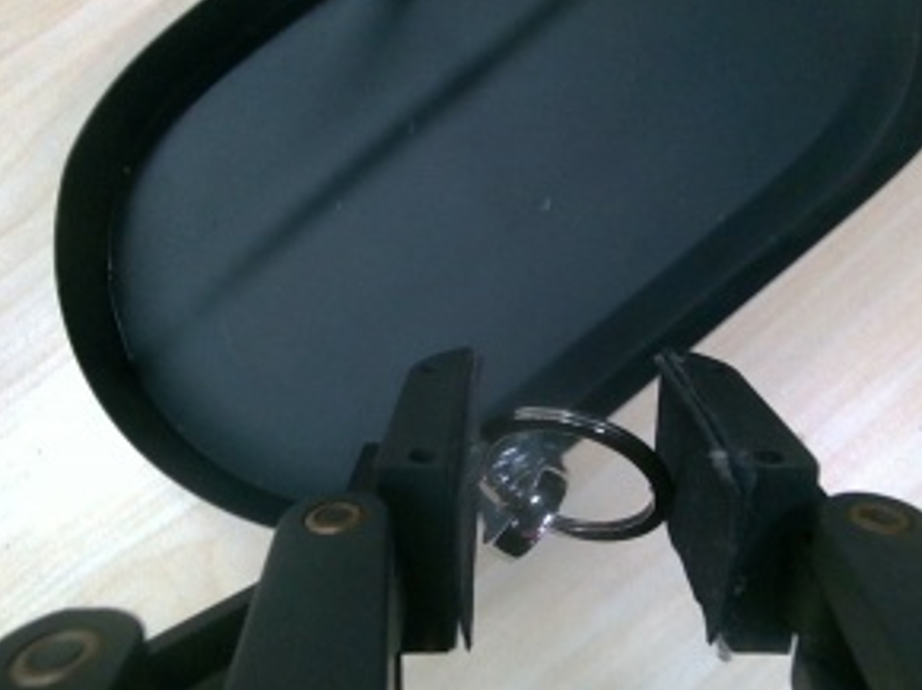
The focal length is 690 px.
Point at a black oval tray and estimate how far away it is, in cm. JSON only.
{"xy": [402, 170], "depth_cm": 21.5}
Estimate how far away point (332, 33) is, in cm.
20.9
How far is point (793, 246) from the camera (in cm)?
23.0
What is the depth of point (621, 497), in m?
0.231
